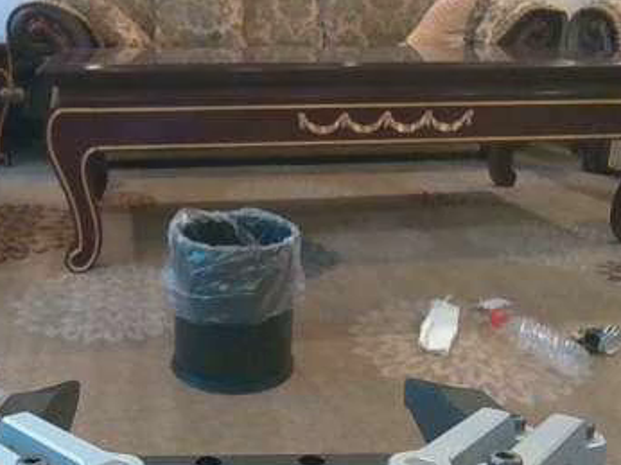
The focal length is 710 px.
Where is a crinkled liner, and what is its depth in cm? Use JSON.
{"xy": [234, 271], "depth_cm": 115.9}
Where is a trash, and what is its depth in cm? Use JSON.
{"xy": [442, 322], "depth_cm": 144.3}
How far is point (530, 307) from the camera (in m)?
1.58
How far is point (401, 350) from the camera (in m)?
1.38
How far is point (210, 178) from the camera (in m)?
2.77
